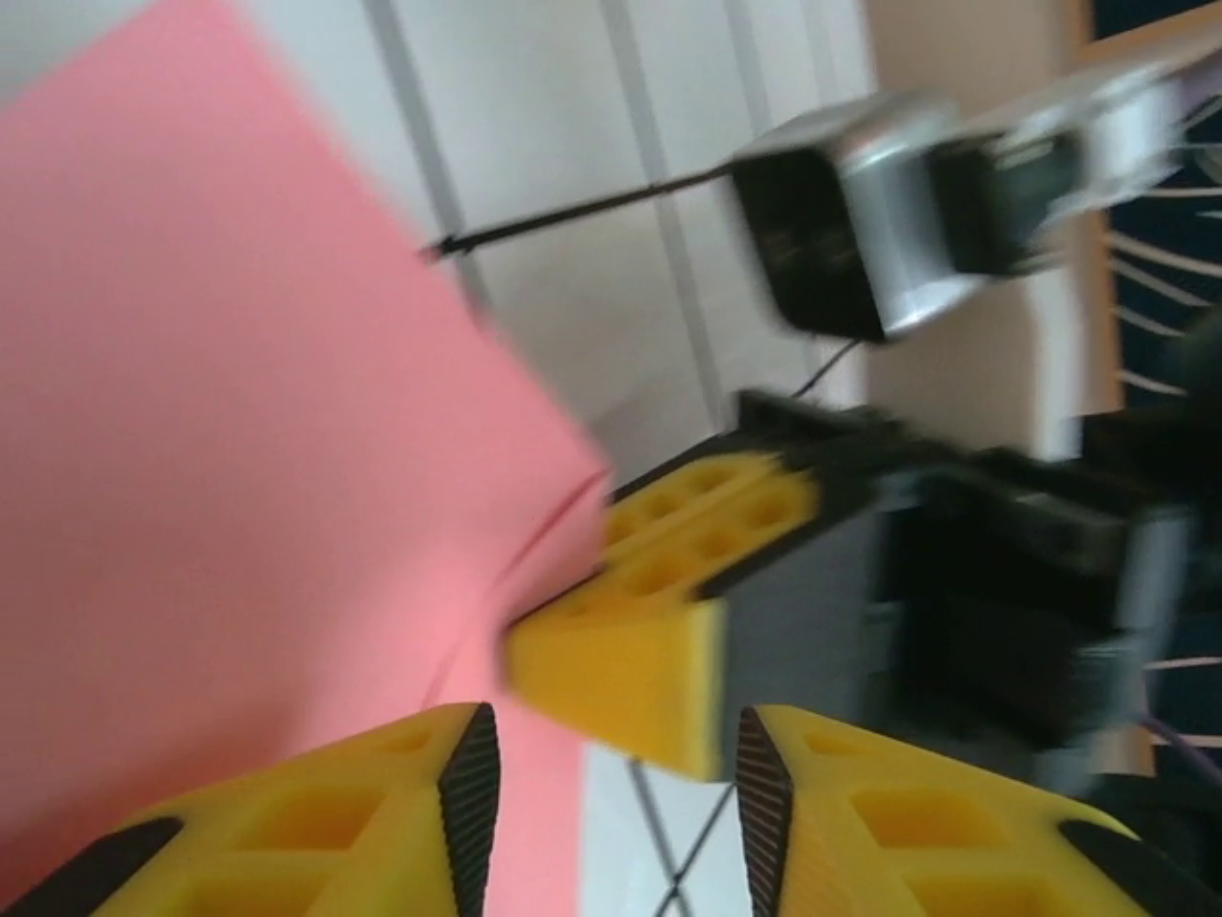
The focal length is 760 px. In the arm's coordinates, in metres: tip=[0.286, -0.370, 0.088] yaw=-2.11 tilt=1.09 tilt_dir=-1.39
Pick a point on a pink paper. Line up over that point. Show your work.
Pink paper: at (291, 488)
Spot straight below the gripper: (365, 703)
Offset right in the picture ≈ -0.018 m
Offset up in the picture ≈ 0.032 m
Picture right, in the arm's axes = (cos(yaw), sin(yaw)) = (cos(-2.11), sin(-2.11)) = (-0.513, -0.858)
Picture up, in the arm's axes = (-sin(yaw), cos(yaw)) = (0.858, -0.513)
Move = offset right × picture right + offset up × picture up = -0.018 × (-0.513, -0.858) + 0.032 × (0.858, -0.513) = (0.037, -0.001) m
New position = tip + move = (0.286, -0.370) + (0.037, -0.001) = (0.323, -0.371) m
Length of the move = √(0.037² + (-0.001)²) = 0.037 m
Lined up already (within 0.02 m)? 0.037 ≥ 0.02, so no
